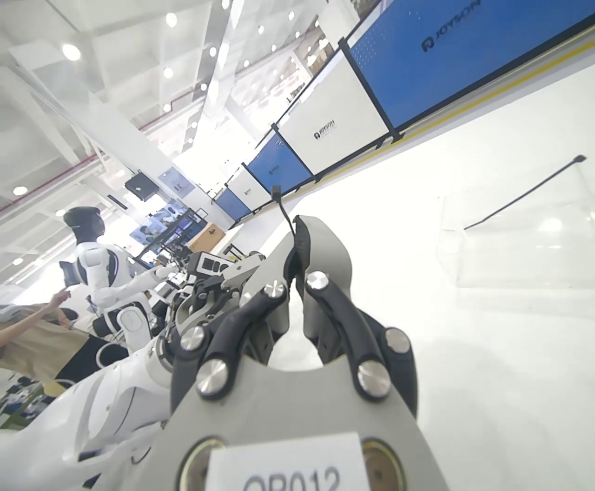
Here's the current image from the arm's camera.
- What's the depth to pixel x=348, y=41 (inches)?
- 64.9 inches
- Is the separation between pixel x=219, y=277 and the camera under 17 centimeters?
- nope
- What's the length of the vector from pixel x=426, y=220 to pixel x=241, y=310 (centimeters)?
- 29.4 centimeters
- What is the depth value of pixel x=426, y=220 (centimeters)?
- 29.6 centimeters
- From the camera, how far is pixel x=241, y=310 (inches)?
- 3.1 inches
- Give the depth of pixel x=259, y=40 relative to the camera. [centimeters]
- 466.5 centimeters
